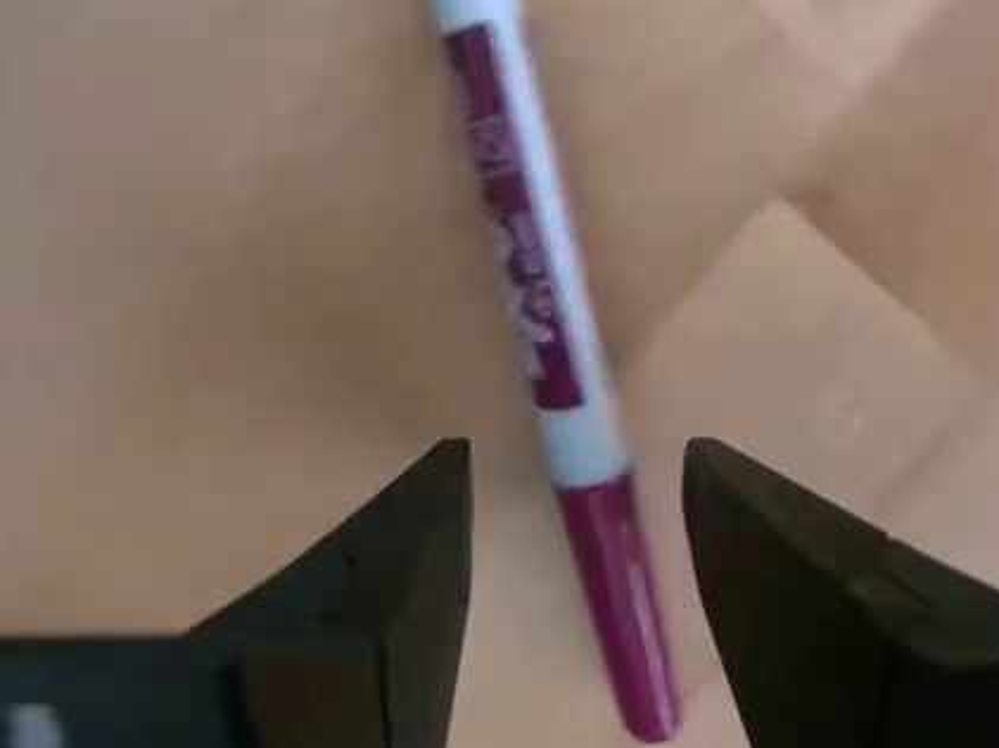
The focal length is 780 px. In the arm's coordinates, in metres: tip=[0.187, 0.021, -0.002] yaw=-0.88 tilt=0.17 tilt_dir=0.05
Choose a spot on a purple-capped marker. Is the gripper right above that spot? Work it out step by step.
Purple-capped marker: at (530, 352)
Where the gripper would land: (569, 477)
Gap right in the picture ≈ -0.006 m
Gap up in the picture ≈ 0.018 m
Picture right, in the arm's axes = (cos(yaw), sin(yaw)) = (cos(-0.88), sin(-0.88)) = (0.637, -0.771)
Picture up, in the arm's axes = (-sin(yaw), cos(yaw)) = (0.771, 0.637)
Move = gap right × picture right + gap up × picture up = -0.006 × (0.637, -0.771) + 0.018 × (0.771, 0.637) = (0.010, 0.016) m
Target = tip + move = (0.187, 0.021) + (0.010, 0.016) = (0.197, 0.037) m
Length of the move = √(0.010² + 0.016²) = 0.019 m
Lined up (within 0.02 m)? 0.019 < 0.02, so yes
